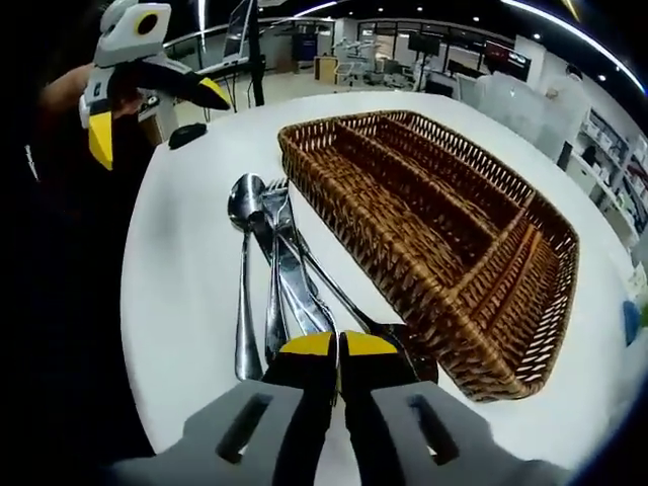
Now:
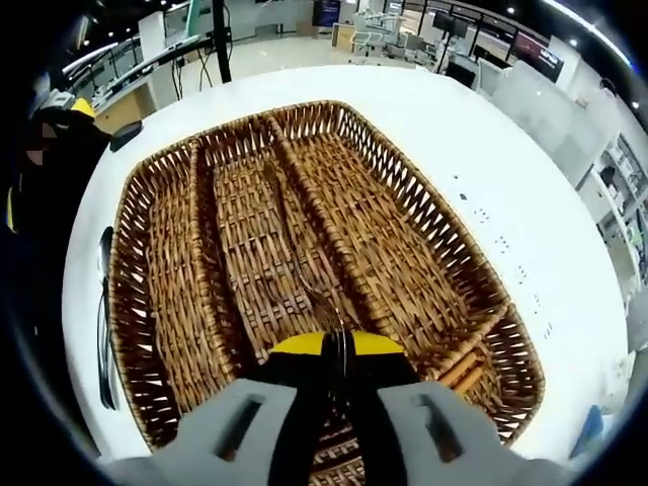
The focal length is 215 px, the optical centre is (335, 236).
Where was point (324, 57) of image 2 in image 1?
[310, 90]
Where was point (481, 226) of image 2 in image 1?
hidden
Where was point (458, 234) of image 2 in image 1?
[500, 168]
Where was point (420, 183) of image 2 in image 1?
[475, 149]
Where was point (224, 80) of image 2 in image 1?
[258, 103]
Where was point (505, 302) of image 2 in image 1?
[532, 190]
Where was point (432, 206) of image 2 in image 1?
[484, 158]
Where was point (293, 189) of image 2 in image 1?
[407, 157]
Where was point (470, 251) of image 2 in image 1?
[508, 174]
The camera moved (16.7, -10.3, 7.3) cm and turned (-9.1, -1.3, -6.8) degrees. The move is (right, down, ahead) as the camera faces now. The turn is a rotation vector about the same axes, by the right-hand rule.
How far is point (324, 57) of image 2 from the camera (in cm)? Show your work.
Same point in image 1: (310, 90)
Lens distortion: too large to triangulate
Depth ≈ 285.8 cm
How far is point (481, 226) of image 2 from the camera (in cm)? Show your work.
Same point in image 1: hidden, so can't triangulate
Depth ≈ 19.6 cm
